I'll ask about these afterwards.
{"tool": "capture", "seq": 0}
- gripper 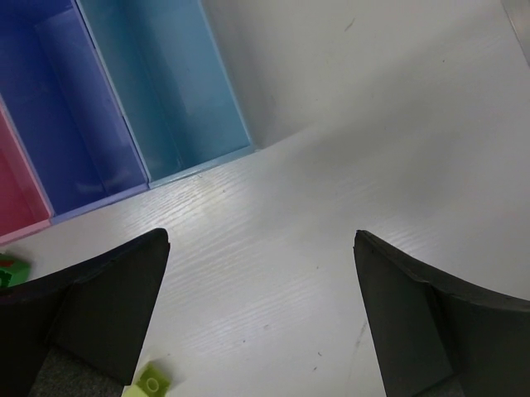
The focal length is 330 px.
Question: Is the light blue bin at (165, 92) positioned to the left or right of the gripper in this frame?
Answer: left

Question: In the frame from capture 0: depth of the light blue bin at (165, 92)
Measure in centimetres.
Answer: approximately 27.4 cm

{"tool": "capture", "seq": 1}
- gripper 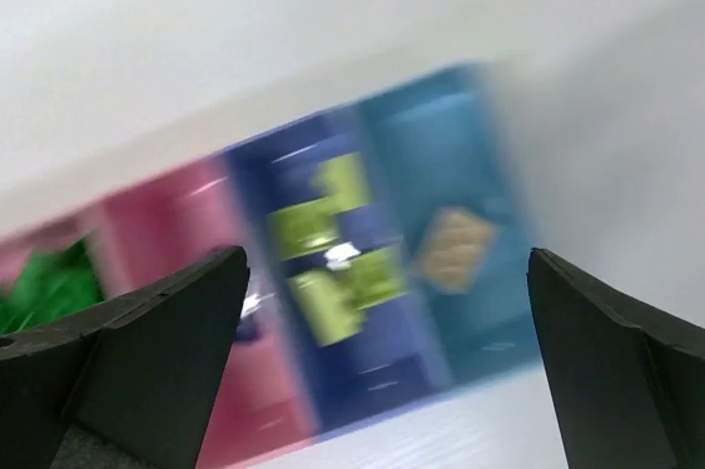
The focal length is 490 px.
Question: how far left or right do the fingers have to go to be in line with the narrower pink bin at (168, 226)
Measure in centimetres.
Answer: left 14.5 cm

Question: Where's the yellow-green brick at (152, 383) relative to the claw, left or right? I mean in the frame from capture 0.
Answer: left

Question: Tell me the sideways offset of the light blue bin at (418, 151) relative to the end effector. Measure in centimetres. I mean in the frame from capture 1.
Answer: right 1.4 cm

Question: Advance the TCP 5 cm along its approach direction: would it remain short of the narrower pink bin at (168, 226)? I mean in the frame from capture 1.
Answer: yes

